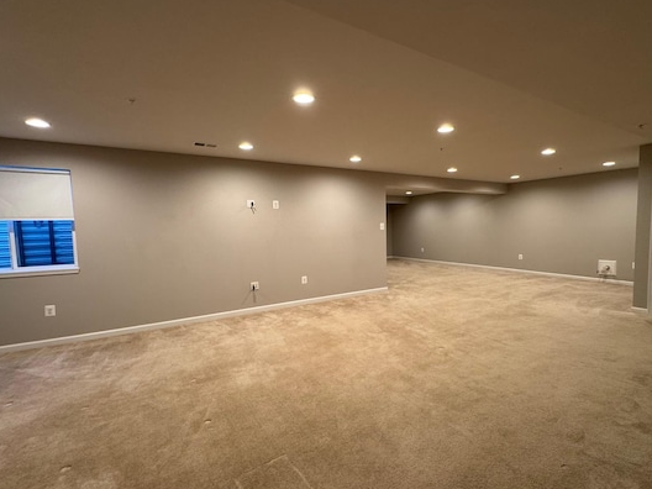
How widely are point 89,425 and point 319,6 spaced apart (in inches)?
112

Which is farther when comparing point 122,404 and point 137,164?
point 137,164

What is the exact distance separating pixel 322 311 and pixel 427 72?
362cm

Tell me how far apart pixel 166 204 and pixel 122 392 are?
8.03ft

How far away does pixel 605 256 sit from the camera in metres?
6.13

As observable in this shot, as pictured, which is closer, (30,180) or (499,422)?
(499,422)

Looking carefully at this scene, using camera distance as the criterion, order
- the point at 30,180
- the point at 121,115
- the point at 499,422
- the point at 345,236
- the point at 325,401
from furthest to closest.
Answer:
the point at 345,236 → the point at 30,180 → the point at 121,115 → the point at 325,401 → the point at 499,422

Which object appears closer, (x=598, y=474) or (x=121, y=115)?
(x=598, y=474)

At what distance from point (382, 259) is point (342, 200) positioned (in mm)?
1414

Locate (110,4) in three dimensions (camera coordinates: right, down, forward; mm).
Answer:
(-925, -1042, 1482)

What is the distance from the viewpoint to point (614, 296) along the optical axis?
5.07 meters

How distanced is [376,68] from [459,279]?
607cm

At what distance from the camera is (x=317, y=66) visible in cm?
197

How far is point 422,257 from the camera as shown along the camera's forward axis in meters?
10.1

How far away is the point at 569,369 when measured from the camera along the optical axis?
2.65 m

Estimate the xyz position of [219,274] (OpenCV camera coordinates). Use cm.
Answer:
(-151, 44, 472)

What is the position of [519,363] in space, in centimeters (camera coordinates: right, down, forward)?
(181, 111, 282)

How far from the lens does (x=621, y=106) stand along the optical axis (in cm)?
215

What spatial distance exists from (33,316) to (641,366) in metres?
6.23

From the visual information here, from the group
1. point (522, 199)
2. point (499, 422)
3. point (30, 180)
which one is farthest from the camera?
point (522, 199)

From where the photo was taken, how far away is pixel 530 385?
2421 mm

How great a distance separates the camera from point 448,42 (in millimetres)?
1439

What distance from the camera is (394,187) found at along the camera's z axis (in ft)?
21.0
